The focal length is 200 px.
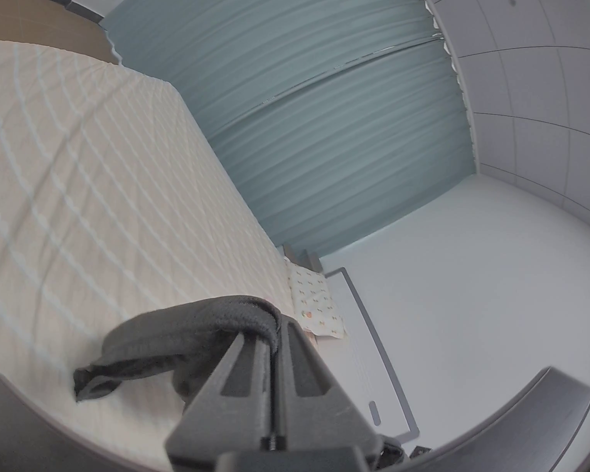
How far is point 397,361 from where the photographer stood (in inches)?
42.96

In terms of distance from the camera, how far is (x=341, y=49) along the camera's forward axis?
1239 millimetres

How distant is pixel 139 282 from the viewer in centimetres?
35.8

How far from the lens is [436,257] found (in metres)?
1.542

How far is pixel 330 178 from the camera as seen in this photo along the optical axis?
5.928 ft

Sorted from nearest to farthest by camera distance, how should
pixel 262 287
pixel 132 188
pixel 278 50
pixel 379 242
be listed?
1. pixel 132 188
2. pixel 262 287
3. pixel 278 50
4. pixel 379 242

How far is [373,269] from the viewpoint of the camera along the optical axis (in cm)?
179.0

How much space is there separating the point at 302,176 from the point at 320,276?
92.6cm

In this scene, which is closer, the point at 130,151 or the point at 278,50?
the point at 130,151

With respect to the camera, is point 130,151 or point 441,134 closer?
point 130,151

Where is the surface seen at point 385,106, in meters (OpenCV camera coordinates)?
(0.852, -1.140, 1.524)

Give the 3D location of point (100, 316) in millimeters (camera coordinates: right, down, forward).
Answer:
(-331, 151, 241)

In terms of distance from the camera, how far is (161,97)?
747 millimetres

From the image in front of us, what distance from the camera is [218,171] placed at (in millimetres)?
1165

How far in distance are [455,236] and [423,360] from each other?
45.11 inches

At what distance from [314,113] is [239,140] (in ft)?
2.243

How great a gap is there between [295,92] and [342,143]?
0.596m

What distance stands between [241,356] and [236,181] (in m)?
1.790

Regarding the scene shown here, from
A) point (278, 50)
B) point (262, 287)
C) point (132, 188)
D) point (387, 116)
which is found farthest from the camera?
point (387, 116)

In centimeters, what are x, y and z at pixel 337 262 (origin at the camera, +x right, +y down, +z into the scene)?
(43.6, 27.4, 206.8)

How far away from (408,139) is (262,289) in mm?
1886

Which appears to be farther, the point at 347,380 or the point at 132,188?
the point at 347,380

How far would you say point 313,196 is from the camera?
1878 millimetres
